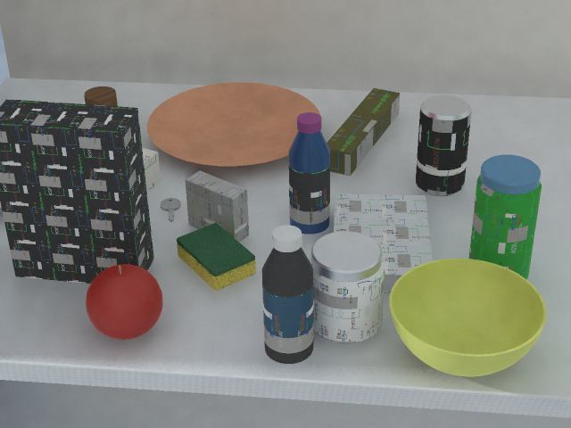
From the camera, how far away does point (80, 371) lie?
3.601ft

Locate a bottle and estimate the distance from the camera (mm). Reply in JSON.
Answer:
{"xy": [310, 176], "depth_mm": 1245}

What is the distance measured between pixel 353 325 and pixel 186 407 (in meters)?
0.928

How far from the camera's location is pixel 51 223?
1.172 metres

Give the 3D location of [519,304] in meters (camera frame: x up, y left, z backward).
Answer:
(-0.099, -0.256, -1.108)

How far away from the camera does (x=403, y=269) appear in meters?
1.183

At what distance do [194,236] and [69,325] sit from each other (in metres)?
0.192

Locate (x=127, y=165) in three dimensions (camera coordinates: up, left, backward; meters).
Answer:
(0.053, 0.174, -1.116)

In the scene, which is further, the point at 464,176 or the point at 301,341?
the point at 464,176

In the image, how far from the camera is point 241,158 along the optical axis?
1442mm

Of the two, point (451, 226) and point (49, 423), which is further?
point (49, 423)

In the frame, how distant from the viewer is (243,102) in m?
1.580

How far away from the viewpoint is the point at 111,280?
1093 mm

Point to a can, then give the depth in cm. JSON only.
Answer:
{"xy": [442, 144], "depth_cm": 131.3}

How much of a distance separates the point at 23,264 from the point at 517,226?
1.902 feet

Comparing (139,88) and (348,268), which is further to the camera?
(139,88)

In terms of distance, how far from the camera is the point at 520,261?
116.8 cm

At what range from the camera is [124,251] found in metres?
1.177

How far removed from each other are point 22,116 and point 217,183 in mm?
260
